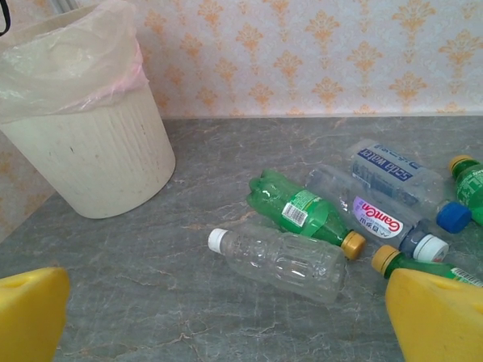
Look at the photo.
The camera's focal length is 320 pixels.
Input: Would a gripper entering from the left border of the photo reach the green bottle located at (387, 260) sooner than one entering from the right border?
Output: no
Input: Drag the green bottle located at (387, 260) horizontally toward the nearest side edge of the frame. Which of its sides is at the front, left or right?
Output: right
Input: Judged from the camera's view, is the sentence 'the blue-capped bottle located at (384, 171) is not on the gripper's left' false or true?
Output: true
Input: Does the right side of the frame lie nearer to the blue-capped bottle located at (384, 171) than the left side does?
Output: yes
